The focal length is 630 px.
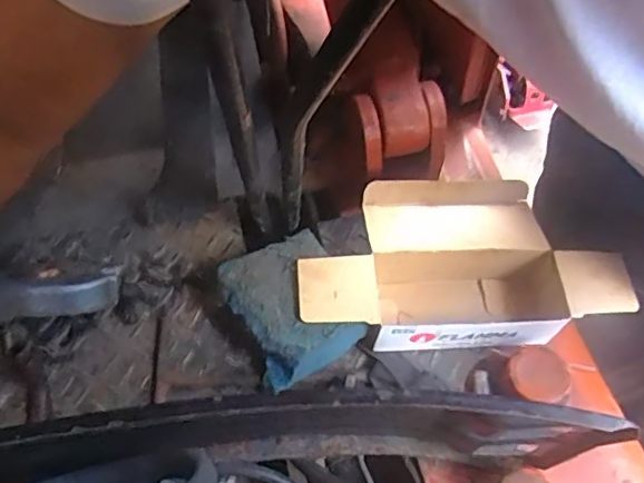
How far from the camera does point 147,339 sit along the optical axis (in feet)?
2.06

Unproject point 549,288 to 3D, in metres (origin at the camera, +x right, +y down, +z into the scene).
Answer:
(0.223, 0.046, 0.617)

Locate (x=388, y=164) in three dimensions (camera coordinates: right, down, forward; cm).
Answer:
(6.9, -8.1, 65.8)

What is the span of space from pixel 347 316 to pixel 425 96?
24.4 centimetres

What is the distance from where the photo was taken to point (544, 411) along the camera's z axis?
14.09 inches

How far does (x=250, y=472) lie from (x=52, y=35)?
413 mm

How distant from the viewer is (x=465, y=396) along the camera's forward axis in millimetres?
360

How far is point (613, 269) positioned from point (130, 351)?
18.57 inches

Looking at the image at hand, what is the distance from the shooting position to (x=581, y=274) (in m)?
0.59

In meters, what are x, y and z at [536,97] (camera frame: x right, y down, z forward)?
(0.566, -0.381, 1.662)

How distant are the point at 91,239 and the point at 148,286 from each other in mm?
93

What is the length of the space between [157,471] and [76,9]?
0.41m

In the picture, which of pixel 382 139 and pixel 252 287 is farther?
pixel 382 139

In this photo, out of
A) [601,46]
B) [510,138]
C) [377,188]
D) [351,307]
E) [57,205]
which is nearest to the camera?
[601,46]

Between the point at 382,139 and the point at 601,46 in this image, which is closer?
the point at 601,46

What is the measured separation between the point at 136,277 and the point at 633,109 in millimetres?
506

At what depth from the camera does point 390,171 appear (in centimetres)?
66.0

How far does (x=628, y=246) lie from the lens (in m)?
0.59

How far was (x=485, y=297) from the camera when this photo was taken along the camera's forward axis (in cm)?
64.4

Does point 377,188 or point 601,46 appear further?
point 377,188

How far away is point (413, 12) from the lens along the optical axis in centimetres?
71.6

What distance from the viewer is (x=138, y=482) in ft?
1.84

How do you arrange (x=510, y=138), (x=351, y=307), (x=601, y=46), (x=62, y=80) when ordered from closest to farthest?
(x=601, y=46) → (x=62, y=80) → (x=351, y=307) → (x=510, y=138)
